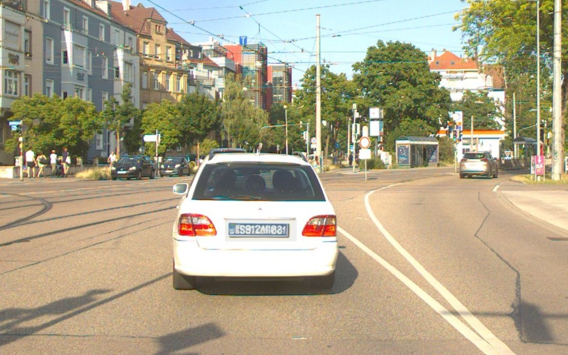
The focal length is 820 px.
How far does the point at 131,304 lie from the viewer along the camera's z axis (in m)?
8.48

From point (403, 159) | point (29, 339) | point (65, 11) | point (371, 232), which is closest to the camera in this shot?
point (29, 339)

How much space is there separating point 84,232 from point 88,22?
65738 mm

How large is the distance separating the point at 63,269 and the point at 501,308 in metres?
5.70

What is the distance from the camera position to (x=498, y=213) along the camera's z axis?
20445 mm

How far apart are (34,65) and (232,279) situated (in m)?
62.1

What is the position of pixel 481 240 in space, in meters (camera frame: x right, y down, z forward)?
(3.54, 1.08, 14.56)

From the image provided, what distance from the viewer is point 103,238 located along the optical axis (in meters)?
14.8

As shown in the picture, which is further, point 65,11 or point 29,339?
point 65,11

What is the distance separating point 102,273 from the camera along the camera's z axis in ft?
34.4

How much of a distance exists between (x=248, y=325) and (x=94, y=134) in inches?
2475

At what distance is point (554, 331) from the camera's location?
23.5 feet

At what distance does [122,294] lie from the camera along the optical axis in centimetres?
922

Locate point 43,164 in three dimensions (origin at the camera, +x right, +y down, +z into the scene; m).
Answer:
(-15.02, -0.79, 52.64)

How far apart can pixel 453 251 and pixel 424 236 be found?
224cm

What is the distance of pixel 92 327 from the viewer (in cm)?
728

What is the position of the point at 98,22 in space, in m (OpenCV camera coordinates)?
(-17.91, -14.40, 80.80)

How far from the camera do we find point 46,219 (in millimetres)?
19026

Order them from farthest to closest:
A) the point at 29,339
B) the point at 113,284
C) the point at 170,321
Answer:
the point at 113,284 > the point at 170,321 > the point at 29,339

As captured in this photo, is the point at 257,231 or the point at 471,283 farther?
the point at 471,283

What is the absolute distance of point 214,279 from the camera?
789cm

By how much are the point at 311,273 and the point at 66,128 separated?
52148mm

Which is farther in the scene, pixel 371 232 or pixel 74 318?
pixel 371 232
